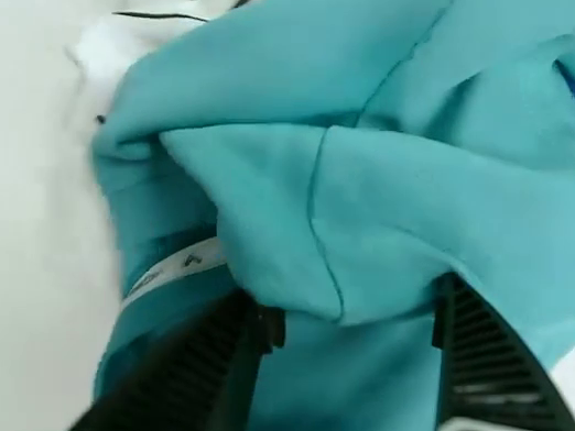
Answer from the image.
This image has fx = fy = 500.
point [431, 187] range from camera: 116 mm.
distant one of point [57, 413], point [293, 263]: Point [57, 413].
measured distance point [57, 413] to point [431, 187]: 252 mm.
